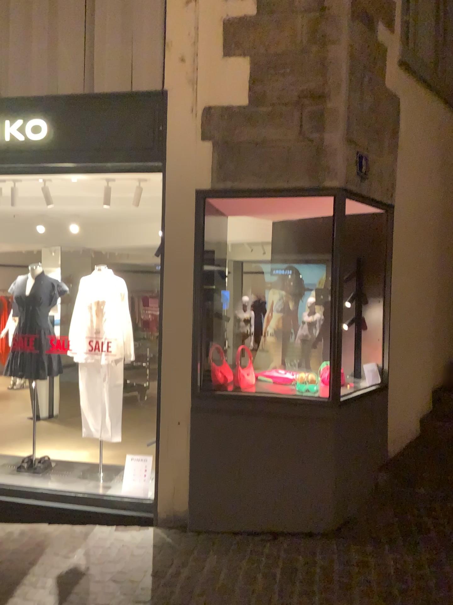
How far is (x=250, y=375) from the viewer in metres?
3.73

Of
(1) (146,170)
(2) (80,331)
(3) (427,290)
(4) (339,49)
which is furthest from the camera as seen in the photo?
(3) (427,290)

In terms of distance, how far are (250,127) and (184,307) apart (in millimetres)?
1313

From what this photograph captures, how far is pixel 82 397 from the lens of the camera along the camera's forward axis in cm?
422

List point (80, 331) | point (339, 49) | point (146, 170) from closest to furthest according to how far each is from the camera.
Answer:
point (339, 49) → point (146, 170) → point (80, 331)

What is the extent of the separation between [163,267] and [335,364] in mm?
1377

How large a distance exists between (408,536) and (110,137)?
131 inches

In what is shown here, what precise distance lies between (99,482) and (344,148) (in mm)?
3075

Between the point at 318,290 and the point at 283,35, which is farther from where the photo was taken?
the point at 318,290

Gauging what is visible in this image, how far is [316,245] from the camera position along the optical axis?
4508 millimetres

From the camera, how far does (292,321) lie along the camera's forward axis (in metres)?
4.76

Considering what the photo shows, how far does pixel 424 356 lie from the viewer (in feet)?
15.3

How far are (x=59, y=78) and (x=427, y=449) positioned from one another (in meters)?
4.30

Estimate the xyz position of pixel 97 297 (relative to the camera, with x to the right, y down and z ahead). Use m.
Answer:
(-1.04, 0.02, 4.07)

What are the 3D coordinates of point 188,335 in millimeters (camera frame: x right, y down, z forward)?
(-260, 280, 3561)

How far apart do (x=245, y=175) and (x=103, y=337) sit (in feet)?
5.80

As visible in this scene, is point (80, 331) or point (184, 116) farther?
point (80, 331)

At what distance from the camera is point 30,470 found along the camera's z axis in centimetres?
428

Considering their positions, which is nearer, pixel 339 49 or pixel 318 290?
pixel 339 49

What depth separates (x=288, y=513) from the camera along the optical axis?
3373 millimetres

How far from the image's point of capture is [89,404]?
4207 mm

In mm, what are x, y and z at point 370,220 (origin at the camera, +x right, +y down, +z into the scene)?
(1146, -601, 3986)

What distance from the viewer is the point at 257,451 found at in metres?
3.44
